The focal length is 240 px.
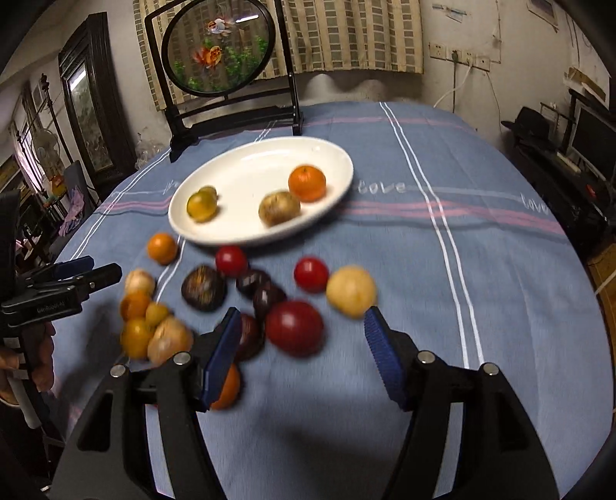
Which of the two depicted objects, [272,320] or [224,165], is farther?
[224,165]

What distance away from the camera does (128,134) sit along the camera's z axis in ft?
3.871

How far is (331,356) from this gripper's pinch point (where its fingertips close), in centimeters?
5.5

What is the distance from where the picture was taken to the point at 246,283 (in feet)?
0.642

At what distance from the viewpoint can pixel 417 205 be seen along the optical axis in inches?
9.95

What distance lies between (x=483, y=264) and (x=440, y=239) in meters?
0.054

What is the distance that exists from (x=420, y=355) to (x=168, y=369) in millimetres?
89

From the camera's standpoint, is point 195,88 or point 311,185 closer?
point 311,185

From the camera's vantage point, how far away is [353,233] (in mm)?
241

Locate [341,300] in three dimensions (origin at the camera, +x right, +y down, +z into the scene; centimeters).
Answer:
(2.7, 3.6, 16.8)

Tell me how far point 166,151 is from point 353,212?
612mm

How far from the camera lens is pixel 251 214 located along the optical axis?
28.6cm

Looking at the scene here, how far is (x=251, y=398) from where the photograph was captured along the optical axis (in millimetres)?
144

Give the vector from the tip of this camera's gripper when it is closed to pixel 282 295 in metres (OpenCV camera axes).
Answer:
(-0.018, -0.002, 0.052)

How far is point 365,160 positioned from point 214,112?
1.164 m

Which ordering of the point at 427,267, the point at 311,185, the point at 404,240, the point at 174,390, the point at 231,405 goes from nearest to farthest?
1. the point at 174,390
2. the point at 231,405
3. the point at 427,267
4. the point at 404,240
5. the point at 311,185

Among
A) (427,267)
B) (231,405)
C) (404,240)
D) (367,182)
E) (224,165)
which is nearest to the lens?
(231,405)

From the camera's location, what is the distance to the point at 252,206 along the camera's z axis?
29.7cm

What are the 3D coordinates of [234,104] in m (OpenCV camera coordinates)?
(-0.379, -0.792, 1.064)

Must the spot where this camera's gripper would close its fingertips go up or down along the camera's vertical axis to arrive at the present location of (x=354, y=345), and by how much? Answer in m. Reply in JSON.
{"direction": "down", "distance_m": 0.034}

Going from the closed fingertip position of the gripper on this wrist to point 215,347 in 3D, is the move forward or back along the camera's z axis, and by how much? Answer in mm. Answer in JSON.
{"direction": "back", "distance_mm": 49}

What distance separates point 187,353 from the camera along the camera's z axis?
0.073 m

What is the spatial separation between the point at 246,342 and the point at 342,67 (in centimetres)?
109.6

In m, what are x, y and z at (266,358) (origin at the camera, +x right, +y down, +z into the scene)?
(-0.029, 0.081, 0.165)

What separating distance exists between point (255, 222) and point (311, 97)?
102.3 cm

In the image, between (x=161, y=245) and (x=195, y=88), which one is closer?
(x=161, y=245)

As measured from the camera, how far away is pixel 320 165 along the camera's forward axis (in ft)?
1.099
